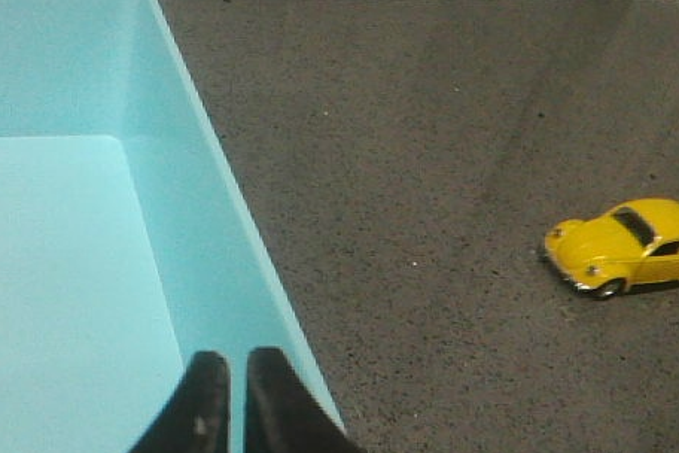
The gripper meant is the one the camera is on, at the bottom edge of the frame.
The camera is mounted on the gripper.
- How far are the fingers' ends from the car? Reply in plain English.
- I estimate 0.377 metres.
